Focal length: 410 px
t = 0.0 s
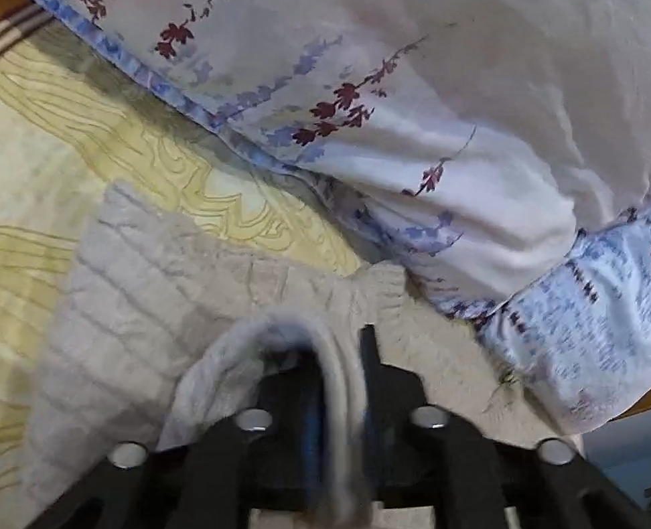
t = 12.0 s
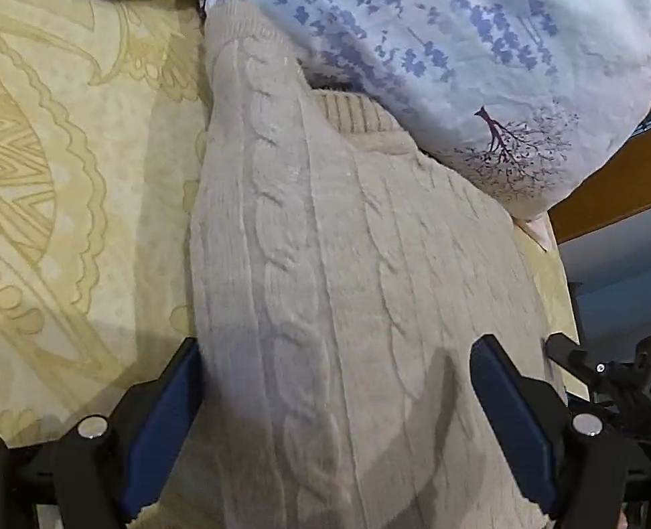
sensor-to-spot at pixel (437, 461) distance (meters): 0.11
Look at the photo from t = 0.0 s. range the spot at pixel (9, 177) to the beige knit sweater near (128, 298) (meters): 0.06
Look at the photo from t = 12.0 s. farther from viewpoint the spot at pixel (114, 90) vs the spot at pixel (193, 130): spot at pixel (193, 130)
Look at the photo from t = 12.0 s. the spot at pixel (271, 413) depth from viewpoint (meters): 0.09
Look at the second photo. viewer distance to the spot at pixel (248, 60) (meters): 0.13
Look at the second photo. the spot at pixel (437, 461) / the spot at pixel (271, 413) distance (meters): 0.05
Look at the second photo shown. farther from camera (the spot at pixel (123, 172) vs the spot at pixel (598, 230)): spot at pixel (598, 230)
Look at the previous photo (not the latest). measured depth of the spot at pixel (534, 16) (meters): 0.11
